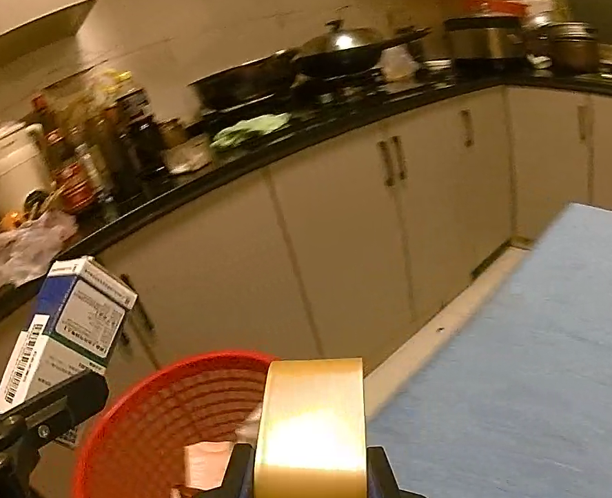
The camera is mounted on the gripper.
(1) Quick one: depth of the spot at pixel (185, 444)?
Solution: about 1.2 ft
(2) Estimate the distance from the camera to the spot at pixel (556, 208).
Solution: about 5.0 ft
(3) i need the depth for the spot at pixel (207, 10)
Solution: about 4.1 ft
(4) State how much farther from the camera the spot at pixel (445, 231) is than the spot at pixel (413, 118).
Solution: about 0.7 ft
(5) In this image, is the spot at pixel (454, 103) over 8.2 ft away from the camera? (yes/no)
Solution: no
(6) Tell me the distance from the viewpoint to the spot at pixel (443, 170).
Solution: about 4.3 ft
